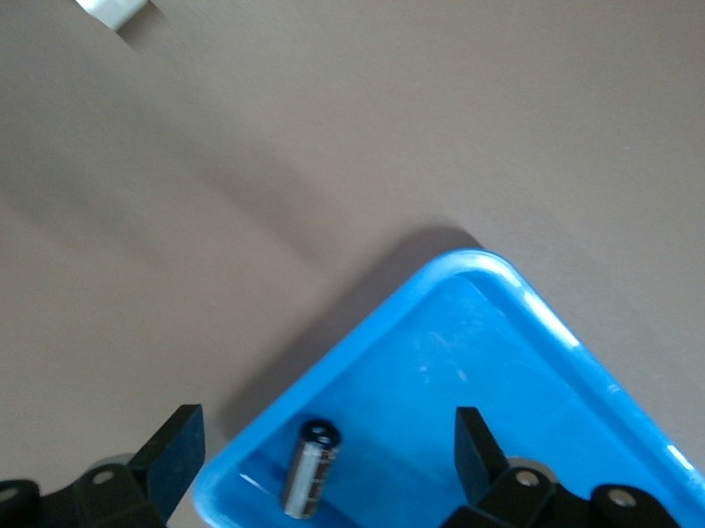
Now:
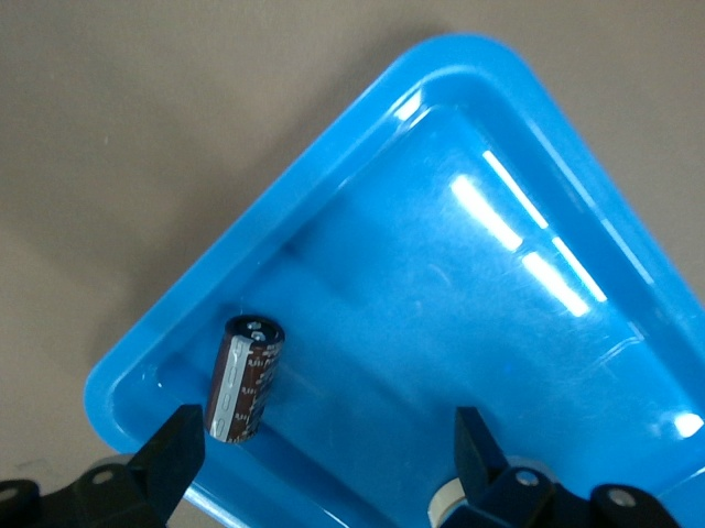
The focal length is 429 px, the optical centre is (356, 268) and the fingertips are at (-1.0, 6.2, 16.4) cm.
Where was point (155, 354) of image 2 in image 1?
[247, 461]
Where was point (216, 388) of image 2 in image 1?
[291, 478]
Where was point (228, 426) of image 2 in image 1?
[302, 507]
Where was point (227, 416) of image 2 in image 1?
[301, 499]
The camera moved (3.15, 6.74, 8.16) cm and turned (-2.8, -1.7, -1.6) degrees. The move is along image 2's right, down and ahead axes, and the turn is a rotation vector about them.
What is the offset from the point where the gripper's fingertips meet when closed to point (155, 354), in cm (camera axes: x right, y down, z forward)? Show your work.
Same point in image 1: (247, 461)
Lens distortion: small
Without the rotation = (247, 461) rotated by (2.8, 1.7, 1.6) degrees = (258, 432)
Parallax in x = 258 − 155 = 103 px
Pixels from centre = 258 − 356 = -98 px
Depth = (focal length × move right − pixels from centre × move ahead) / parallax = (429 × 3.15 − (-98) × 8.16) / 103 = (1351.35 − (-799.68)) / 103 = 2151.03 / 103 = 20.9 cm
Right of the camera = (x − centre x) × depth / focal length = (155 − 356) × 20.9 / 429 = -9.8 cm
Down from the camera = (y − centre y) × depth / focal length = (354 − 268) × 20.9 / 429 = 4.2 cm
From the fingertips = (right, down, depth) − fingertips = (-9.8, 4.2, 20.9) − (-1.0, 6.2, 16.4) = (-8.8, -2.0, 4.5) cm
Would the fingertips close on that exact spot? no
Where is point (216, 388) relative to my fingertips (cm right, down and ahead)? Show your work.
Same point in image 1: (291, 478)
Lens distortion: small
Without the rotation = (291, 478) rotated by (2.8, 1.7, 1.6) degrees = (300, 450)
Parallax in x = 300 − 216 = 84 px
Pixels from centre = 300 − 356 = -56 px
Depth = (focal length × move right − pixels from centre × move ahead) / parallax = (429 × 3.15 − (-56) × 8.16) / 84 = (1351.35 − (-456.96)) / 84 = 1808.31 / 84 = 21.5 cm
Right of the camera = (x − centre x) × depth / focal length = (216 − 356) × 21.5 / 429 = -7.0 cm
Down from the camera = (y − centre y) × depth / focal length = (388 − 268) × 21.5 / 429 = 6.0 cm
From the fingertips = (right, down, depth) − fingertips = (-7.0, 6.0, 21.5) − (-1.0, 6.2, 16.4) = (-6.0, -0.2, 5.1) cm
Would the fingertips close on that exact spot? no
